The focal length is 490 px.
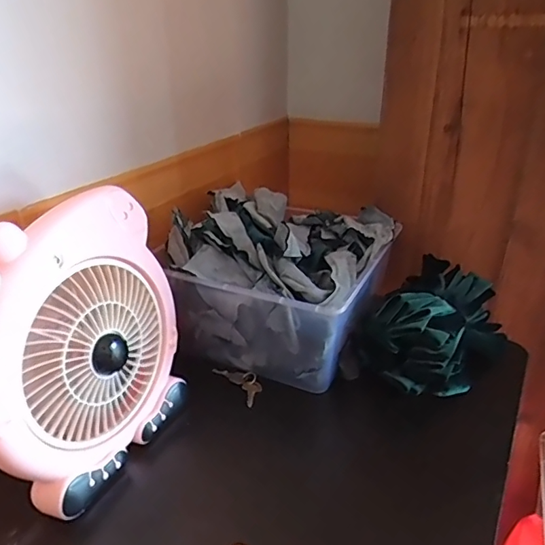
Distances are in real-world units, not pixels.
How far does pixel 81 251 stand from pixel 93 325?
7.2 centimetres

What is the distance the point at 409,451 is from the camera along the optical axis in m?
0.588

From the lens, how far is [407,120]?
0.727 meters

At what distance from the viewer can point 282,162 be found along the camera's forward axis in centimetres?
102.4

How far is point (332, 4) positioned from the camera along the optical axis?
78.4 centimetres

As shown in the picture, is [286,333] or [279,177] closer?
[286,333]

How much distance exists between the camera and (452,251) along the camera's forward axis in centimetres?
80.0

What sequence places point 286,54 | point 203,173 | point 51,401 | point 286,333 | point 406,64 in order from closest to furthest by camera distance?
point 51,401
point 286,333
point 406,64
point 203,173
point 286,54

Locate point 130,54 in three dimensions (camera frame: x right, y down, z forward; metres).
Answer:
(-0.188, -0.289, 0.650)

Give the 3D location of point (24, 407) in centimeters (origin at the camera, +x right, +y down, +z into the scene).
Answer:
(-21.1, 11.5, 41.7)

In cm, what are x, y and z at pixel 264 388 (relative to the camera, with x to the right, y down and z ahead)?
(-1.1, 15.3, 64.8)

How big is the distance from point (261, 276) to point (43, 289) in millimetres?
283

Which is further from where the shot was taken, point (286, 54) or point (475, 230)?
point (286, 54)

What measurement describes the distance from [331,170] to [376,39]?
0.394 metres

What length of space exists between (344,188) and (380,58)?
0.412 metres

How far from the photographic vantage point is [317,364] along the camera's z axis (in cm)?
60.7

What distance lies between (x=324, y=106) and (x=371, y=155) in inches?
5.24

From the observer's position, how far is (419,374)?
0.627 m

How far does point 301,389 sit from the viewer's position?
64.3 cm

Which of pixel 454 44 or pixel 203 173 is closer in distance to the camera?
pixel 454 44

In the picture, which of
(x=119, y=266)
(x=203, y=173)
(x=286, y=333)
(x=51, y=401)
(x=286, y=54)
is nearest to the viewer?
(x=51, y=401)

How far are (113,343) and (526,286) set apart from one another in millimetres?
636

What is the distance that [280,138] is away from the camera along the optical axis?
998mm
